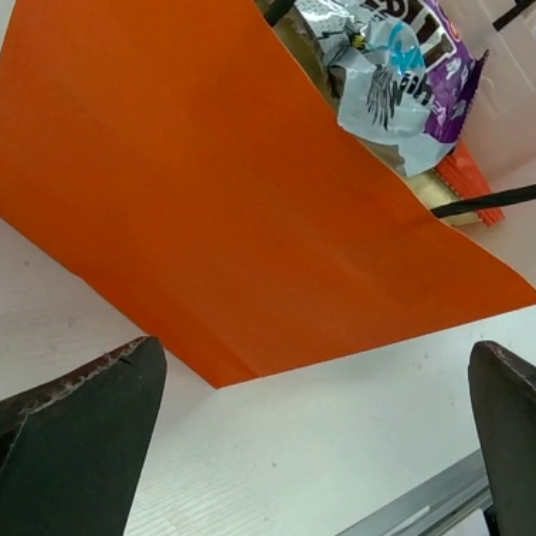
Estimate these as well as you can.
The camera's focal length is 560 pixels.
**Estimate the distance between the fingertips and the bag seen at x=160, y=148.**
11.6 centimetres

